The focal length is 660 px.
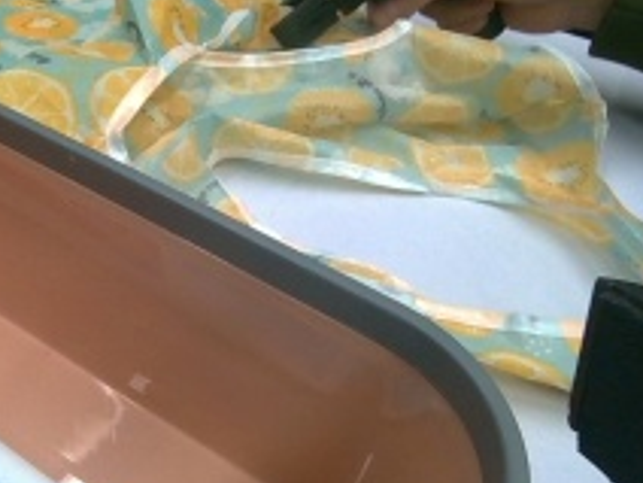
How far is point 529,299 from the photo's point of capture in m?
0.316

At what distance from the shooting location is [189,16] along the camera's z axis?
0.432 meters

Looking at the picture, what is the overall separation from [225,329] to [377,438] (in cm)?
4.9

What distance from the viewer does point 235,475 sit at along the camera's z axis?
21.0cm

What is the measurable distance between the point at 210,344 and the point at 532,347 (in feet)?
0.504

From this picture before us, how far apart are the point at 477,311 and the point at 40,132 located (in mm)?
199

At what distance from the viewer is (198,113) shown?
351 mm

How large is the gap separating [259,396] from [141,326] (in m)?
0.043

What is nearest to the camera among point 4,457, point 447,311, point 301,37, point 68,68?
point 4,457

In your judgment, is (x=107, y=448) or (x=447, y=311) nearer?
(x=107, y=448)

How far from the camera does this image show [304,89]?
0.371 meters

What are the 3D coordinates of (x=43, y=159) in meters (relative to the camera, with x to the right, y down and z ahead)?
(-0.081, -0.024, 0.182)

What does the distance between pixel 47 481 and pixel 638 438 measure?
153 millimetres

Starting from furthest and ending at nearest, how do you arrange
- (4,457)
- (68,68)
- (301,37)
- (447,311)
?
(301,37)
(68,68)
(447,311)
(4,457)

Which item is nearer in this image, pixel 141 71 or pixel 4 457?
pixel 4 457

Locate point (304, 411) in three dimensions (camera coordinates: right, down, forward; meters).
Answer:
(-0.005, 0.047, 0.185)

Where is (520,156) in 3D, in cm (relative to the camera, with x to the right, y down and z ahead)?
(10.8, -4.7, 39.8)

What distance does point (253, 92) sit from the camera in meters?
0.366

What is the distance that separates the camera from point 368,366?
0.546 ft

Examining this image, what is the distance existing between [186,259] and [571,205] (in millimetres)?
256

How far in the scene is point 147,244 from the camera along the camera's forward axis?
0.180 meters

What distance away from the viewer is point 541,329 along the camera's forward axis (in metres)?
0.302

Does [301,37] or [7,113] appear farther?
[301,37]
